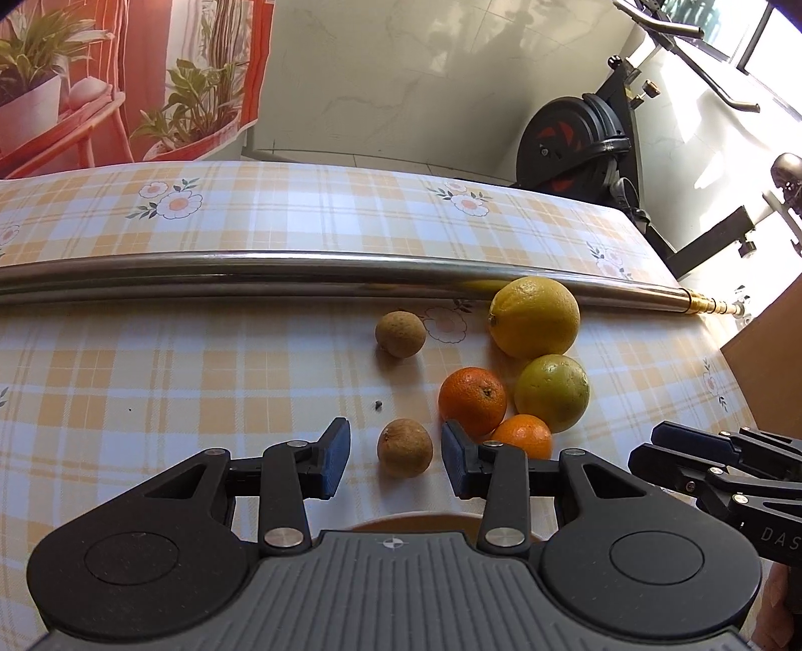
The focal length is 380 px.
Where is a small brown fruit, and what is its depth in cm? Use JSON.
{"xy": [405, 450], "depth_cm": 16.9}
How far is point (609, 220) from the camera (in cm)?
45.7
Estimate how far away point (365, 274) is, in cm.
22.4
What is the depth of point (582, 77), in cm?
109.8
